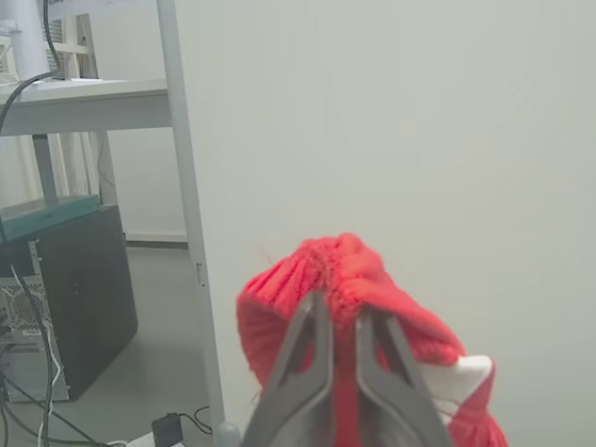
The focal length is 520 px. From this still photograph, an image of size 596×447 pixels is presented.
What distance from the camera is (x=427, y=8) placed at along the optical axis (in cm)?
58.9

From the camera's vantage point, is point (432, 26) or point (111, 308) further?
point (111, 308)

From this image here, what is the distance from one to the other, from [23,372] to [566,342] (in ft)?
3.872

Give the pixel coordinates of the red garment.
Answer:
(342, 262)

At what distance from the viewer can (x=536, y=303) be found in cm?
60.5

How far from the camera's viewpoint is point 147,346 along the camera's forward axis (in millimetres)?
1565

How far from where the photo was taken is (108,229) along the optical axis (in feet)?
4.755

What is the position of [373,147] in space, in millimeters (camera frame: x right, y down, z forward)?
(94, -91, 640)

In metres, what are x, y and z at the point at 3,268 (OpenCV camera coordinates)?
(-0.630, 0.100, 1.184)

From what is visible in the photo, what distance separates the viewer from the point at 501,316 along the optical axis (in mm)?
624

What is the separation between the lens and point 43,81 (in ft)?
2.647

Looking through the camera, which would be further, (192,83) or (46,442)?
(46,442)

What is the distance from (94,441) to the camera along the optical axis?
112.5 centimetres

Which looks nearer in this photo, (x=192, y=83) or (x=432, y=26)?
(x=432, y=26)

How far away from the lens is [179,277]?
7.021 feet

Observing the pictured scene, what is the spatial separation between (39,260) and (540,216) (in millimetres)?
1040

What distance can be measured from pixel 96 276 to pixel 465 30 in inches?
44.87

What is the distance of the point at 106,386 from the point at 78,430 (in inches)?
8.68
